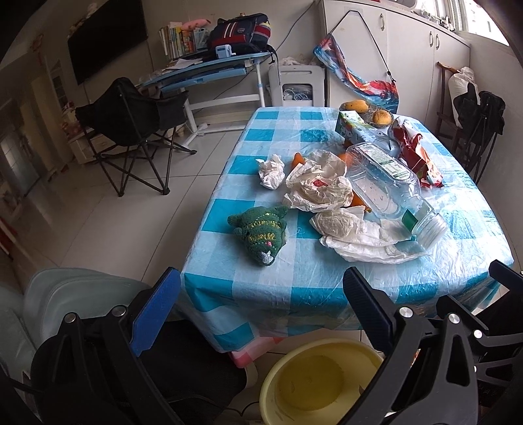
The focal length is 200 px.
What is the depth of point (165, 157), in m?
1.301
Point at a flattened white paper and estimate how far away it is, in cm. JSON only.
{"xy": [366, 242], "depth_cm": 18.2}
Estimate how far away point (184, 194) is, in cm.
99.1
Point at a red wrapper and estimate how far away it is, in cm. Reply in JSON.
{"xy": [415, 153], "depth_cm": 21.4}
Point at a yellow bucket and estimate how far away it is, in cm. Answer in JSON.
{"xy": [278, 376], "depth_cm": 25.1}
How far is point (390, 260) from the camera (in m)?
0.171
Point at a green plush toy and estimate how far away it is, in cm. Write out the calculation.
Position in the image: (261, 229)
Endpoints: (257, 206), (258, 263)
Apparent size = sqrt((258 - 257)^2 + (263 - 206)^2) = 57 px
Actual size: about 5.9 cm
Distance = focal length * actual size / apparent size = 200 * 5.9 / 57 = 20.7 cm
